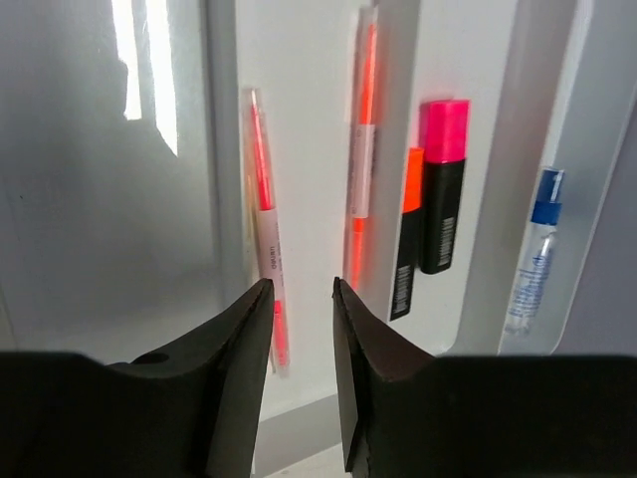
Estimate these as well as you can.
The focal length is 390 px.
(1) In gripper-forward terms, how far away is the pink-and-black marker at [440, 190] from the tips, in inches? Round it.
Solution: roughly 3 inches
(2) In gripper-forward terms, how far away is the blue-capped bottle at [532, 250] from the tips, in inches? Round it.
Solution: roughly 4 inches
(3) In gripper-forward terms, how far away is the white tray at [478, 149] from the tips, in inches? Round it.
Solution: roughly 5 inches
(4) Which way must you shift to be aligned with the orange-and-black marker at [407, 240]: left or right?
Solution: right
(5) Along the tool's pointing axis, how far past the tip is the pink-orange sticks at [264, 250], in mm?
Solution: roughly 36 millimeters
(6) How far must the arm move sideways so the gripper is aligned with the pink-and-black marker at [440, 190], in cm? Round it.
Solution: 8 centimeters to the right
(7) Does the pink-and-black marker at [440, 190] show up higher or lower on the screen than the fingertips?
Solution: higher
